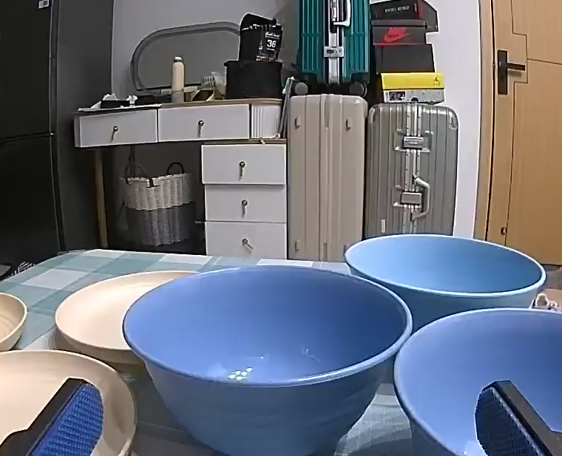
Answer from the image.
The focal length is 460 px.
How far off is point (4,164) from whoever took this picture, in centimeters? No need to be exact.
~224 centimeters
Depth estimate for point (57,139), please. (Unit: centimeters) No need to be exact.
~217 centimeters
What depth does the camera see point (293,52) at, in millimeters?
~2086 millimeters
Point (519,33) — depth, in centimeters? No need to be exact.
~214 centimeters
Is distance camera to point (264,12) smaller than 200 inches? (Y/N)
Y
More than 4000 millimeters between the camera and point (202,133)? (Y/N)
N
